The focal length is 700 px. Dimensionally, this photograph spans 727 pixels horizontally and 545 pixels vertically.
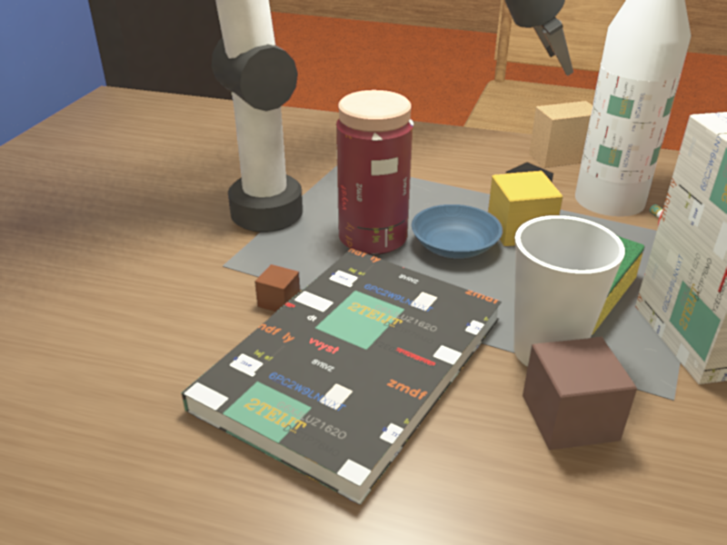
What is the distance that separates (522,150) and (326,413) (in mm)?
527

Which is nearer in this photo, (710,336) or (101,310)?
(710,336)

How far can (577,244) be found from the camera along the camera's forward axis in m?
0.55

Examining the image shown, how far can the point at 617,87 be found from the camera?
683 mm

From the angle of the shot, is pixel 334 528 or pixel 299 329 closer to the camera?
pixel 334 528

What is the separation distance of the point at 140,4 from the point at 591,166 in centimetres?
134.1

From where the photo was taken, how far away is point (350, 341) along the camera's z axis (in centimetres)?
55.2

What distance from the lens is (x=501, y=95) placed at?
1833 millimetres

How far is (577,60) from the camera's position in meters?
1.83

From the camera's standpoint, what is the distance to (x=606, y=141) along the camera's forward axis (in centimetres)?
71.5

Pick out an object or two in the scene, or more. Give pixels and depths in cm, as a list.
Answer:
- box (560, 133): 82.4 cm
- block (577, 392): 45.9 cm

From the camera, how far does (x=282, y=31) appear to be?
3.88 m

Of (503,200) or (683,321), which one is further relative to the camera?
(503,200)

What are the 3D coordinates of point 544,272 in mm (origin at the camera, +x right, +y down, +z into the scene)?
(128, 0, 489)

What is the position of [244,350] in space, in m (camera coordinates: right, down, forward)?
(-0.093, 0.061, 0.543)

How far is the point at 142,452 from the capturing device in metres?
0.48

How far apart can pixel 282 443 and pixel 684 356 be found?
326 mm

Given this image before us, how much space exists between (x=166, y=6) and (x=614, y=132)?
1.44 metres
